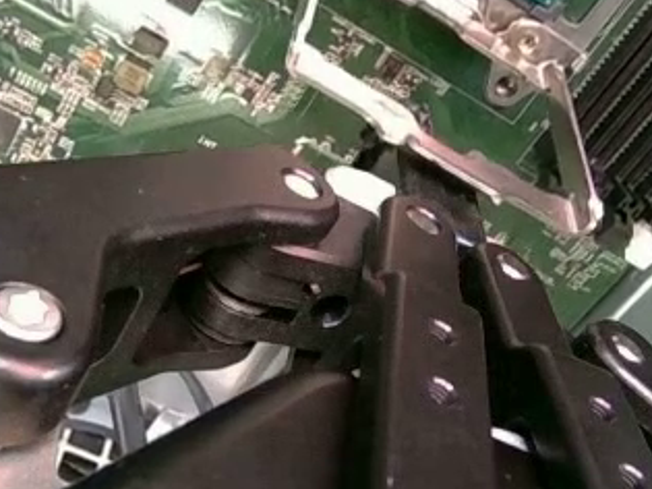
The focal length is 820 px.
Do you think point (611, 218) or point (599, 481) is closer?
point (599, 481)

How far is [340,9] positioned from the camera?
187mm

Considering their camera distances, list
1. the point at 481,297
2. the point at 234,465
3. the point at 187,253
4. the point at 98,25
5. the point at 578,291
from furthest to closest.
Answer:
the point at 578,291
the point at 98,25
the point at 481,297
the point at 187,253
the point at 234,465

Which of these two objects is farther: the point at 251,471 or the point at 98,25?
the point at 98,25

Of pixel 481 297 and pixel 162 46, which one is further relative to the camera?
pixel 162 46

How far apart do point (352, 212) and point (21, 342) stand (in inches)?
2.77

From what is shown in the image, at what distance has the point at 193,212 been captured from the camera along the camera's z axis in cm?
10.0

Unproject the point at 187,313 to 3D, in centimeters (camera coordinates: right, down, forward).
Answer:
(-1.9, 1.0, 11.4)

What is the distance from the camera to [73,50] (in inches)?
7.54

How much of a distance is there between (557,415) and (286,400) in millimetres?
33

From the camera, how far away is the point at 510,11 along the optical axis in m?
0.182

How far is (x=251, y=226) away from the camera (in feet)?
0.349

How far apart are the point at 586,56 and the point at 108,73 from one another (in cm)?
11.3

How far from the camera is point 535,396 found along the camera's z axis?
10.1cm

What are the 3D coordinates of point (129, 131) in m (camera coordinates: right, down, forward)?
(-0.048, -0.028, 0.202)

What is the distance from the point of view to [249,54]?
0.192 m

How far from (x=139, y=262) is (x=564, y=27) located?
0.130 meters

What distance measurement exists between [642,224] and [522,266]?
79mm

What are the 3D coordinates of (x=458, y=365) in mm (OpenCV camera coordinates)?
(15, 14, 93)

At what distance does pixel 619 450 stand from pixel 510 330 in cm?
2.6

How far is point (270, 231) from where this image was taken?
0.359 feet

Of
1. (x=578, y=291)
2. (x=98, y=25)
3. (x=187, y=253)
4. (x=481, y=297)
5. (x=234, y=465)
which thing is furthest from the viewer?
(x=578, y=291)

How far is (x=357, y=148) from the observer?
205 mm
